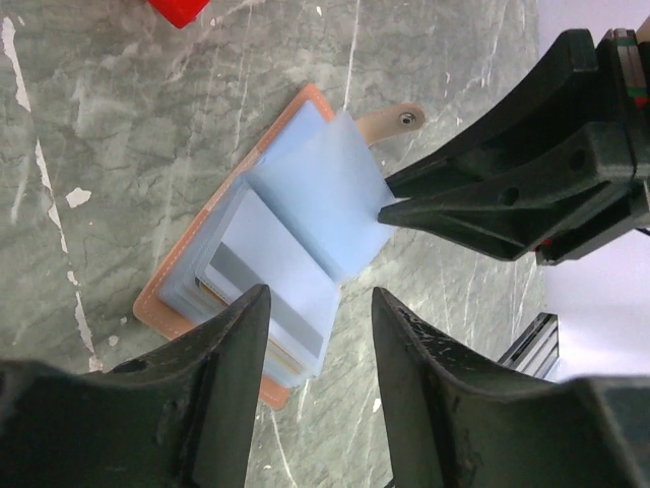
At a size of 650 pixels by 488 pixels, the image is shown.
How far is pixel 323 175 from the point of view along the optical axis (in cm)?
21.7

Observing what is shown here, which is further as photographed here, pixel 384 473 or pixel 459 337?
pixel 459 337

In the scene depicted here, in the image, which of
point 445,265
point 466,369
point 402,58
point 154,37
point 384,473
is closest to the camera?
point 384,473

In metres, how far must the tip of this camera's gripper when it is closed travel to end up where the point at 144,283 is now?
0.084

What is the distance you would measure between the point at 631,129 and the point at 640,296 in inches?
21.84

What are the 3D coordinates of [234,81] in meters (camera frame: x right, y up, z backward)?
(-0.046, 0.084, -0.201)

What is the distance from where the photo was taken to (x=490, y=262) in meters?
0.443

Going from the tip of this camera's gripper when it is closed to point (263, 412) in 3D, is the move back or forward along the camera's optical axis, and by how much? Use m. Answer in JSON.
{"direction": "back", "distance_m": 0.104}

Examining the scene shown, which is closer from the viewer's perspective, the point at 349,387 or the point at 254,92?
the point at 349,387

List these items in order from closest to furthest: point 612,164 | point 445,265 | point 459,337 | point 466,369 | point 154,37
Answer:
point 466,369, point 612,164, point 154,37, point 445,265, point 459,337

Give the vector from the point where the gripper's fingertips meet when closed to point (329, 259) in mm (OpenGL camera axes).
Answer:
(2, 11, -87)

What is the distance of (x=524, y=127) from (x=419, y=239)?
169mm

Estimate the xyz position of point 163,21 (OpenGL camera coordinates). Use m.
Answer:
(-0.071, 0.099, -0.174)

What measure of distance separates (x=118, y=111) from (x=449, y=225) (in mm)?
174

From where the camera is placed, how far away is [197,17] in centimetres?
18.6

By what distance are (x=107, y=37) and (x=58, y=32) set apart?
1.7 cm

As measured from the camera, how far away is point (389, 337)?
12.0cm

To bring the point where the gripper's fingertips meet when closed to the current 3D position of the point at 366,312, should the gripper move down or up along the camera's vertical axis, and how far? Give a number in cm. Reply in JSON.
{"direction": "down", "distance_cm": 2.9}

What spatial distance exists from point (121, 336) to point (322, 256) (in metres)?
0.112

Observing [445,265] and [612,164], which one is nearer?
[612,164]

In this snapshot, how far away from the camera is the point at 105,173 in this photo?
0.160 meters

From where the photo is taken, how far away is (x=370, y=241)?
0.805 feet

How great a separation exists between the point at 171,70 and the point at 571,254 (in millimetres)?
211

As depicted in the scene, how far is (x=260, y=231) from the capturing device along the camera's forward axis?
0.200 m

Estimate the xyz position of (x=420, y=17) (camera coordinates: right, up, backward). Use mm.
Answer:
(79, 187, -323)

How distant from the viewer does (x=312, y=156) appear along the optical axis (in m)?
0.215

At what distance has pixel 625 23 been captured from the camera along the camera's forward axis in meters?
0.499
